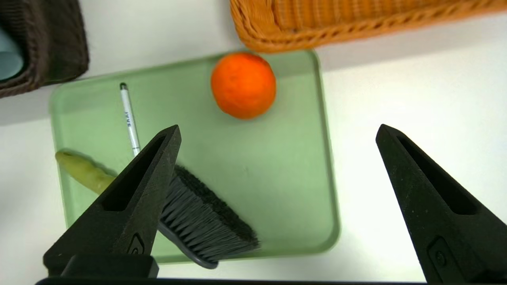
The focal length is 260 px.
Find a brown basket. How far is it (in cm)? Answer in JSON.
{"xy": [280, 25], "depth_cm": 32.4}
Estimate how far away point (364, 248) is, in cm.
32.3
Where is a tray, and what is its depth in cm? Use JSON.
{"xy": [259, 159], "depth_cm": 33.9}
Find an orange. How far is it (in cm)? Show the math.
Position in the image: (243, 81)
Edges: (243, 52), (243, 119)
Size in the image = 119 - 52 = 67 px
Actual size ~ 7.1 cm
Depth = focal length * actual size / size in the image = 260 * 7.1 / 67 = 27.6 cm
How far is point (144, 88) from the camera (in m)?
0.361
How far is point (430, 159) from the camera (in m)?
0.092
